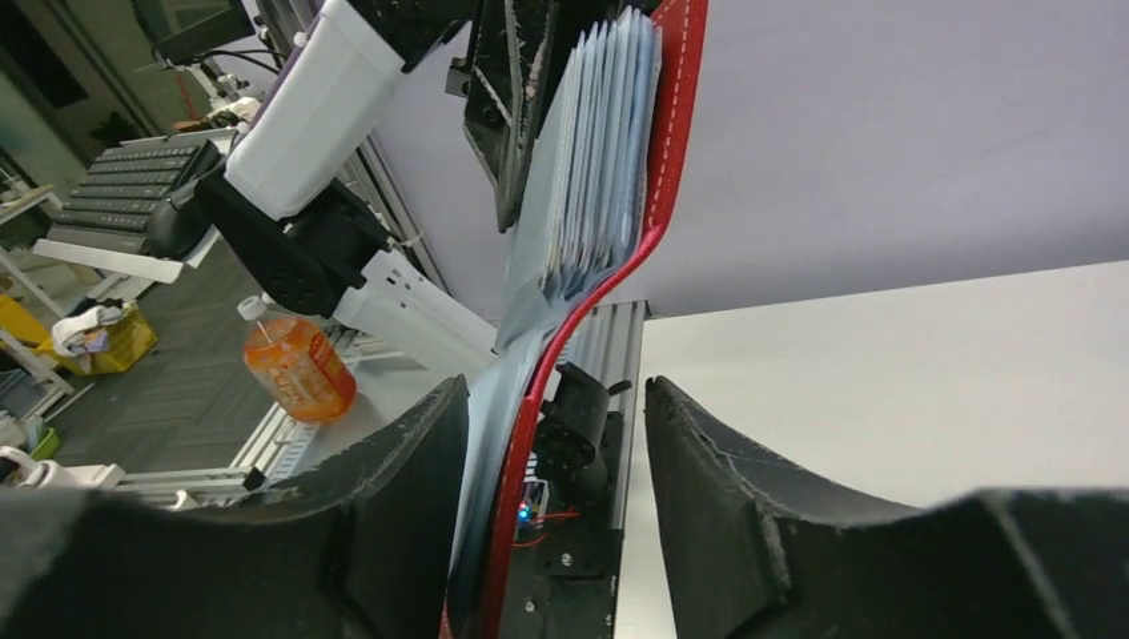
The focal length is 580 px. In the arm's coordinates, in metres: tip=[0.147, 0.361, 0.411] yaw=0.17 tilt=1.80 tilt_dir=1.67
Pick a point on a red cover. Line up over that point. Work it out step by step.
Red cover: pixel (679, 76)
Spot straight below the gripper: (555, 386)
Error right in the picture ≈ 0.046 m
Error up in the picture ≈ 0.020 m
Picture right, in the arm's axes = (cos(yaw), sin(yaw)) = (cos(0.17), sin(0.17)) = (0.986, 0.169)
Picture up, in the arm's axes = (-sin(yaw), cos(yaw)) = (-0.169, 0.986)
Move = error right × picture right + error up × picture up = 0.046 × (0.986, 0.169) + 0.020 × (-0.169, 0.986) = (0.042, 0.027) m
New position = tip + move = (0.147, 0.361) + (0.042, 0.027) = (0.189, 0.388) m
Distance to move = √(0.042² + 0.027²) = 0.050 m
Lined up before the move (within 0.02 m)? 0.050 ≥ 0.02, so no
